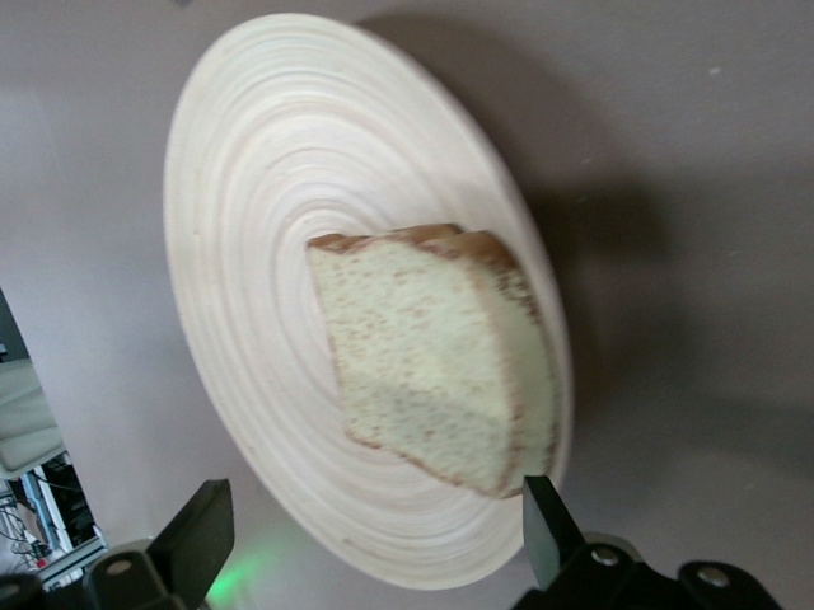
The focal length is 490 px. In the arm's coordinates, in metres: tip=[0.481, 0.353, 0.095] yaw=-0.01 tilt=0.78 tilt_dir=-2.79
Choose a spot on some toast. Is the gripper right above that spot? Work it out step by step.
Toast: pixel (425, 369)
Going straight down, the gripper lands at: (456, 427)
Error right in the image ≈ -0.019 m
Error up in the image ≈ 0.018 m
Image right, in the arm's axes = (cos(yaw), sin(yaw)) = (cos(-0.01), sin(-0.01)) = (1.000, -0.010)
Image up, in the arm's axes = (-sin(yaw), cos(yaw)) = (0.010, 1.000)
Move = error right · image right + error up · image up = -0.019 · (1.000, -0.010) + 0.018 · (0.010, 1.000) = (-0.019, 0.018) m
Target = tip + move = (0.481, 0.353) + (-0.019, 0.018) = (0.462, 0.371) m
Length of the move = √((-0.019)² + 0.018²) = 0.026 m
Lined up (within 0.02 m)? 0.026 ≥ 0.02, so no
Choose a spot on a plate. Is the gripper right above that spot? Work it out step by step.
Plate: pixel (281, 167)
Going straight down, the gripper lands at: (456, 427)
Error right in the image ≈ -0.143 m
Error up in the image ≈ 0.090 m
Image right, in the arm's axes = (cos(yaw), sin(yaw)) = (cos(-0.01), sin(-0.01)) = (1.000, -0.010)
Image up, in the arm's axes = (-sin(yaw), cos(yaw)) = (0.010, 1.000)
Move = error right · image right + error up · image up = -0.143 · (1.000, -0.010) + 0.090 · (0.010, 1.000) = (-0.142, 0.091) m
Target = tip + move = (0.481, 0.353) + (-0.142, 0.091) = (0.339, 0.444) m
Length of the move = √((-0.142)² + 0.091²) = 0.169 m
Lined up (within 0.02 m)? 0.169 ≥ 0.02, so no
